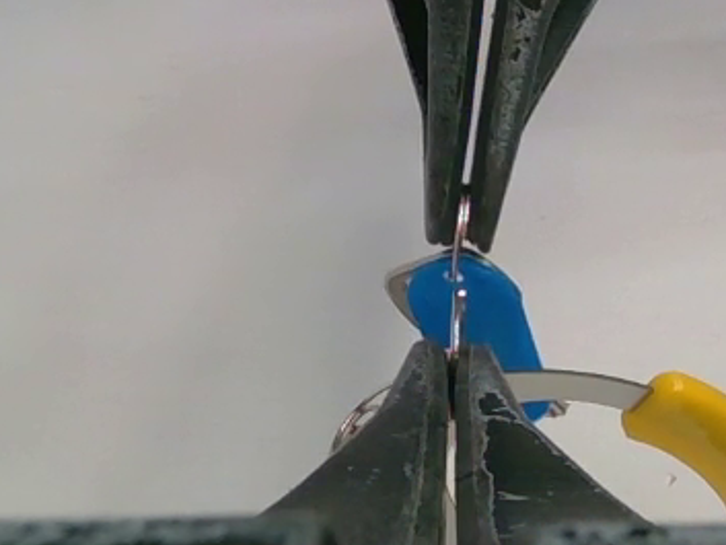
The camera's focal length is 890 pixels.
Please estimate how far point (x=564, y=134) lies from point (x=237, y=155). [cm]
Straight line: 20.0 cm.

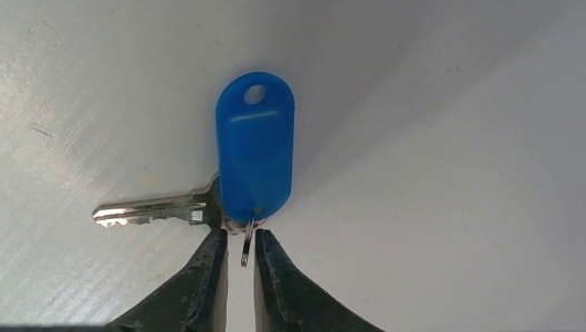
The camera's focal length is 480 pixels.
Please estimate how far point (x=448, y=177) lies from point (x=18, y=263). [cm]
Straight line: 14.6 cm.

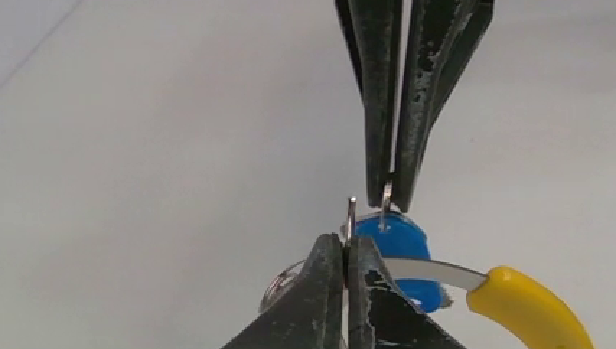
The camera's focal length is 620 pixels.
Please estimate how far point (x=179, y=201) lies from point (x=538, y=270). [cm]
Straight line: 27.3 cm.

